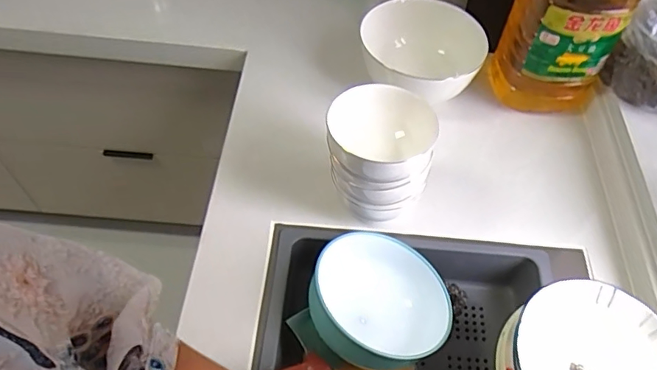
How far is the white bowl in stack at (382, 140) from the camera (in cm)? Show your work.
Edges: (326, 133), (439, 133)
Physical span ≈ 14.0 cm
Span in the image = 439 - 326 = 113 px
Focal length ≈ 500 px
Distance = focal length * physical span / span in the image = 500 * 14.0 / 113 = 61.9 cm
